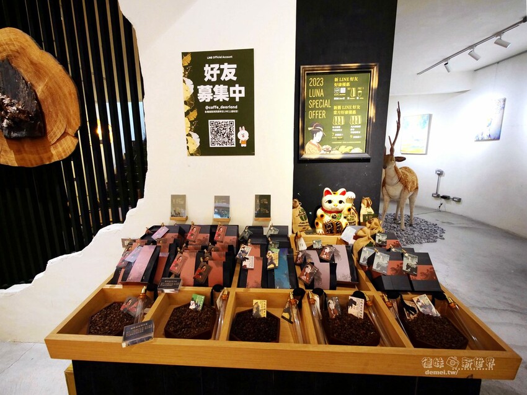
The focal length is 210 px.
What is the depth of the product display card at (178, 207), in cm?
135.2
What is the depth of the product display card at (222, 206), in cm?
132.8
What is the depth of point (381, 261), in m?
0.902
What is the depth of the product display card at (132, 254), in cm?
105.5
